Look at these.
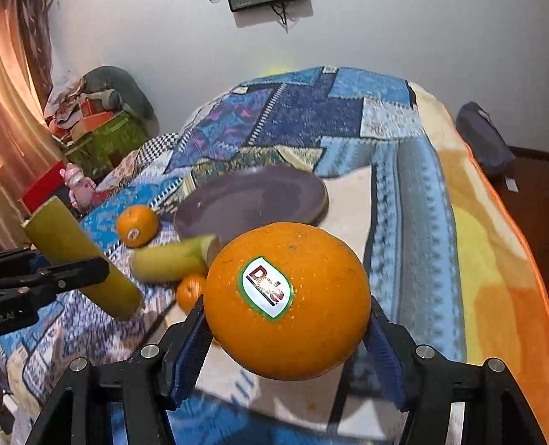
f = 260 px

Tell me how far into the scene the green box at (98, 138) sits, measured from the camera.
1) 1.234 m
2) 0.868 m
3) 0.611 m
1
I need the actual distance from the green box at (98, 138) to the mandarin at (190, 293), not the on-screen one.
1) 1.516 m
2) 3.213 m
1
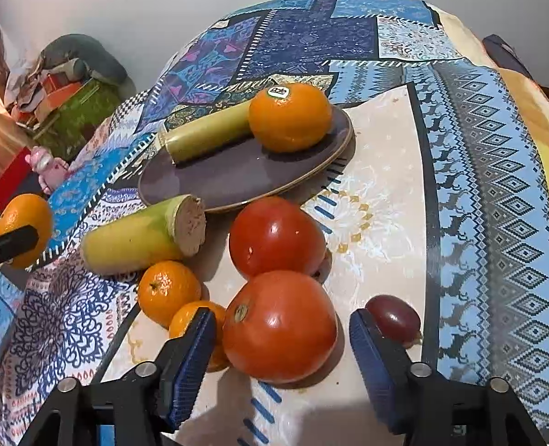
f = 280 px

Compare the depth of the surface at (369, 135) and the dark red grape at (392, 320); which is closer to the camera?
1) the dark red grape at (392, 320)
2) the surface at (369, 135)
1
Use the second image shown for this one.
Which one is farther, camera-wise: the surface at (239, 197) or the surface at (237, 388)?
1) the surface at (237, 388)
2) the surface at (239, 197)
2
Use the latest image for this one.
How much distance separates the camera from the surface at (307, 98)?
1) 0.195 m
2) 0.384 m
1
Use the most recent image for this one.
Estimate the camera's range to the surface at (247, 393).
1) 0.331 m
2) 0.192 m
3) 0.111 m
3
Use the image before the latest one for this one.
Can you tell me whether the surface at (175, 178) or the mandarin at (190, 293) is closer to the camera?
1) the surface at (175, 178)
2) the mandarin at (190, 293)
2
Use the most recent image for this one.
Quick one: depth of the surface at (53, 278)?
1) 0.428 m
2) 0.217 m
2
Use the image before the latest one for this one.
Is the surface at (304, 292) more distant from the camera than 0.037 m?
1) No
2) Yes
2
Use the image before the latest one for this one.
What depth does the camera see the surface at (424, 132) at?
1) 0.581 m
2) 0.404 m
2
